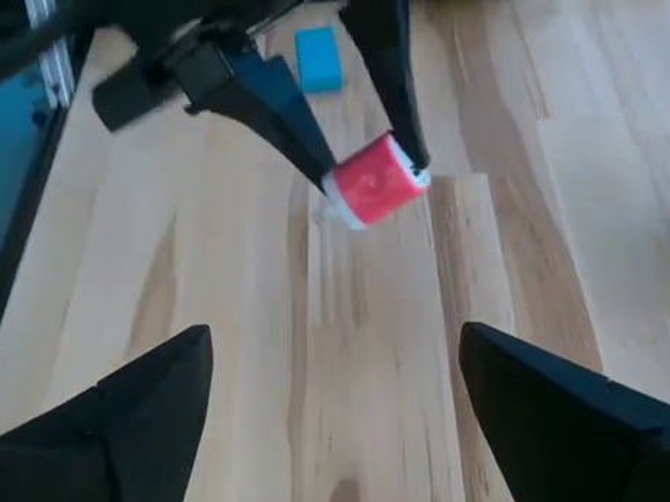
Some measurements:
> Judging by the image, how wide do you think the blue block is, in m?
0.037
